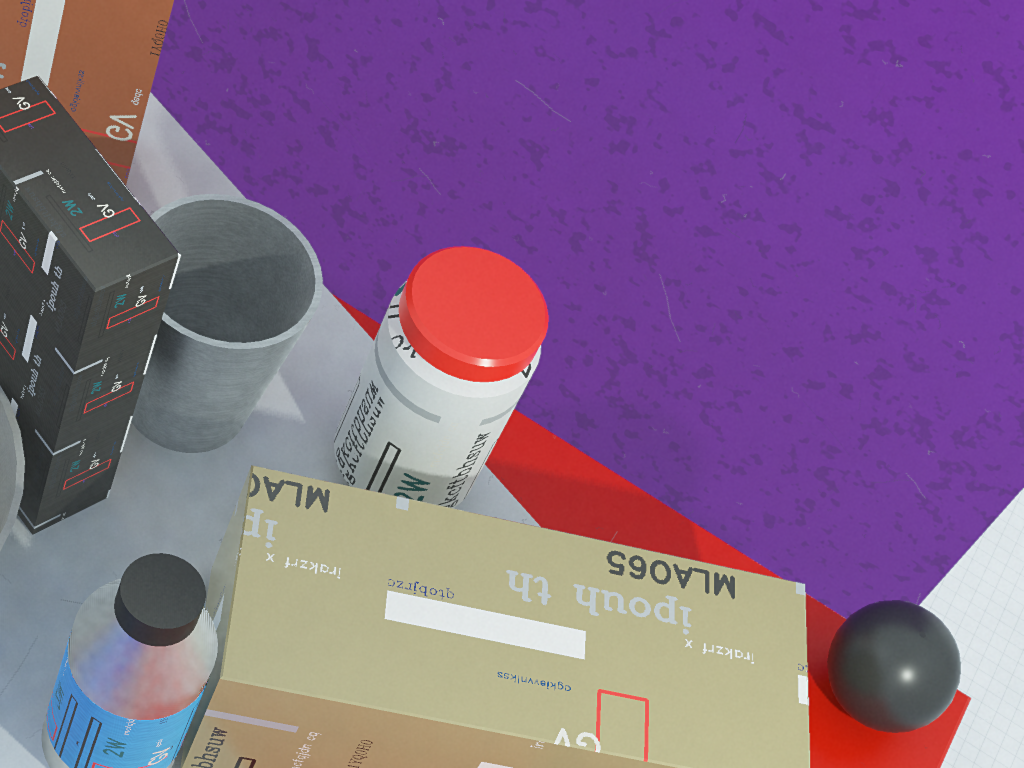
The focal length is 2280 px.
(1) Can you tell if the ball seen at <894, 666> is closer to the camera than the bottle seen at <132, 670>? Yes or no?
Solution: No
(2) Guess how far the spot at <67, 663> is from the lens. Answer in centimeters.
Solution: 81.9
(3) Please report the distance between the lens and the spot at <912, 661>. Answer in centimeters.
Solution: 95.3
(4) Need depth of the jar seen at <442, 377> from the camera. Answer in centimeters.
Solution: 90.1
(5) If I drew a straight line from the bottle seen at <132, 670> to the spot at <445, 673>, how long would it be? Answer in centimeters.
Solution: 11.9
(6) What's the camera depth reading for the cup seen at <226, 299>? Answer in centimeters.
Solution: 97.0
